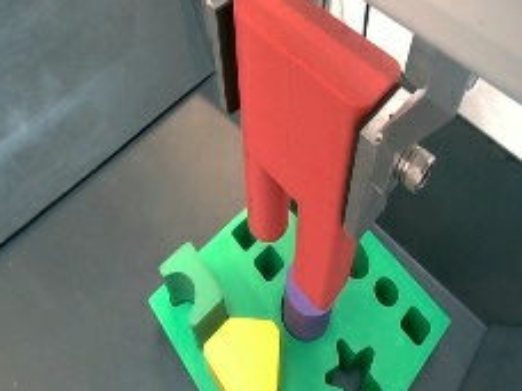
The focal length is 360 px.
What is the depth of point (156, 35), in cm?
54.9
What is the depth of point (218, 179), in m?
0.510
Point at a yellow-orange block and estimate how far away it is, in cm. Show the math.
Position in the image: (241, 355)
Opposite edges: (214, 374), (278, 374)
Size in the image = 278 - 214 = 64 px
Actual size: about 5.4 cm
Distance = focal length * actual size / size in the image = 360 * 5.4 / 64 = 30.4 cm
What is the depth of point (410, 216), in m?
0.450
